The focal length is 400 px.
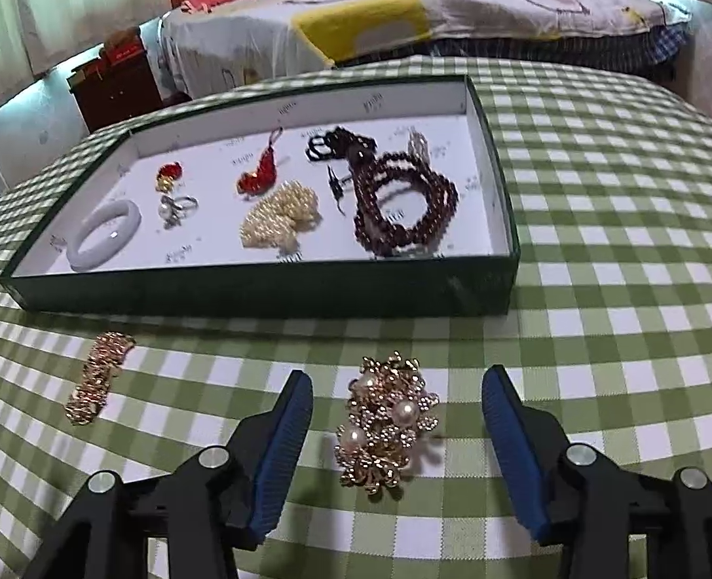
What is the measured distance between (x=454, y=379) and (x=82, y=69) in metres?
2.249

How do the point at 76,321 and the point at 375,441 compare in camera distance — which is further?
the point at 76,321

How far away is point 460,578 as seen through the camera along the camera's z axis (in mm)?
93

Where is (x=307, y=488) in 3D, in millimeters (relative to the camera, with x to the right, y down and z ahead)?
(-17, 67, 123)

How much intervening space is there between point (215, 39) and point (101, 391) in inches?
34.96

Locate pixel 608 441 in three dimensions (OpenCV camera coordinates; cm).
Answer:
(8.5, 5.3, 11.1)

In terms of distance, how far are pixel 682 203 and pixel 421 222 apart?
6.71 inches

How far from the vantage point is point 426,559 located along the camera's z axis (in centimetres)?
10.0

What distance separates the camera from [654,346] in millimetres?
129

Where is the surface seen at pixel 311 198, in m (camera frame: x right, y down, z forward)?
(-0.024, -0.048, 0.208)

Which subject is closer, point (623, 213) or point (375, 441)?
point (375, 441)

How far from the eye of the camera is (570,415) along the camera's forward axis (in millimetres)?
121

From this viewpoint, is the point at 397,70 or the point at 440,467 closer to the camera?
the point at 440,467

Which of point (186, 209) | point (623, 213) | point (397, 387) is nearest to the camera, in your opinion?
point (397, 387)

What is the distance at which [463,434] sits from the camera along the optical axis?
126 mm

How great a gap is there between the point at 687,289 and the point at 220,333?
0.222 meters

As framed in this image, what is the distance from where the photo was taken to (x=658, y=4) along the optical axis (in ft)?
2.502

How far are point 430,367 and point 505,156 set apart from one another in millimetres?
162

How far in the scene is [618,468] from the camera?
61mm

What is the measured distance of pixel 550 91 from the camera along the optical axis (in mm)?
291

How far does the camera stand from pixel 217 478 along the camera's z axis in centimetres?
7.0

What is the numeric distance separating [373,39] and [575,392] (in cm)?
54.4

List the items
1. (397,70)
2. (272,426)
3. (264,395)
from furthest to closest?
(397,70) → (264,395) → (272,426)
